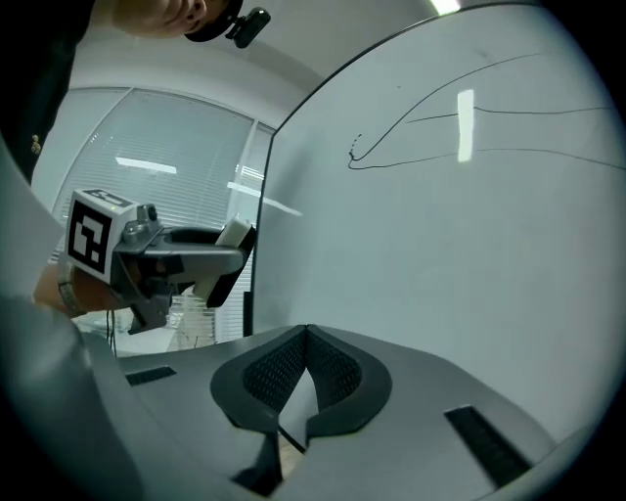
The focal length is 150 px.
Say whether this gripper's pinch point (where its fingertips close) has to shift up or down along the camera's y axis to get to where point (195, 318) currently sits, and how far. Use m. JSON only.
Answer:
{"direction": "down", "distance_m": 0.277}

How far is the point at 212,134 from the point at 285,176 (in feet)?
3.007

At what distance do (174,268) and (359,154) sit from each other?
255mm

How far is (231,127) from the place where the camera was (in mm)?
797

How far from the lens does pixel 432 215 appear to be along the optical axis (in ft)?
0.365

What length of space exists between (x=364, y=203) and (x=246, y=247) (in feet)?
0.477

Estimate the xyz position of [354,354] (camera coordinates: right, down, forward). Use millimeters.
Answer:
(21, 53, 64)

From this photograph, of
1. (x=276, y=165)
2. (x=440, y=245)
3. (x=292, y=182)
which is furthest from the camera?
(x=276, y=165)

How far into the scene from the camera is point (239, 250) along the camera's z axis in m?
0.145

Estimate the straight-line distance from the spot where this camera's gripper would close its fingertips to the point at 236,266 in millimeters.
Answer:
89

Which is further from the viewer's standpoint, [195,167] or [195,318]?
[195,167]

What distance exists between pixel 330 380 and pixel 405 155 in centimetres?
21.7

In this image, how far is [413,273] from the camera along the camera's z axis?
0.119m

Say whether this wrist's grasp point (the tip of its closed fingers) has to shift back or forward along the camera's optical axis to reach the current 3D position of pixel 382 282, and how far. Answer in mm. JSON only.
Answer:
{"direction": "forward", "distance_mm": 33}

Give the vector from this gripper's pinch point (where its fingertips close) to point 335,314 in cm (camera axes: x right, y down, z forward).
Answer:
(3.7, 2.8, 6.9)

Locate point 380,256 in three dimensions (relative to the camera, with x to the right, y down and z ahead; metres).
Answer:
(0.071, 0.007, 0.145)

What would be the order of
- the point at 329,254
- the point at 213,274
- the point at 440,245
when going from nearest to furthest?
1. the point at 440,245
2. the point at 213,274
3. the point at 329,254

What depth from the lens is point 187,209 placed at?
615 millimetres

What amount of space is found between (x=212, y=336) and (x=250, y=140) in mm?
1259

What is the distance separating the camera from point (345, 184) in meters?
0.193

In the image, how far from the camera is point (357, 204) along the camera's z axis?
17.5 cm

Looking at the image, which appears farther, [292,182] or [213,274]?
[292,182]

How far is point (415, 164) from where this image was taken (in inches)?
4.91

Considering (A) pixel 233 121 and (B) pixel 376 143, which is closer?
(B) pixel 376 143

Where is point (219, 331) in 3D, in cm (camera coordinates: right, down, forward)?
(-46.3, 40.5, 61.5)

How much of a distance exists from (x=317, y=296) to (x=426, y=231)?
155mm

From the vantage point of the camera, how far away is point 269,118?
3.210 feet
